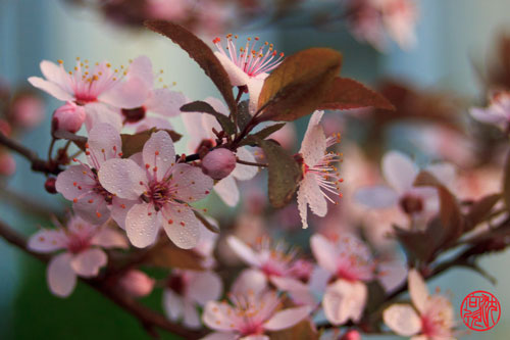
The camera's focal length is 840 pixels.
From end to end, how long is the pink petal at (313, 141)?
0.011 metres.
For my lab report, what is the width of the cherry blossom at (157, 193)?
0.021 metres.
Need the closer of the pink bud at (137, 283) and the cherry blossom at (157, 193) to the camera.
The cherry blossom.
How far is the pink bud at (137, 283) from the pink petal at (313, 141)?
0.070 metres.
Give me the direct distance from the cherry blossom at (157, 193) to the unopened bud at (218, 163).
0.018 metres.
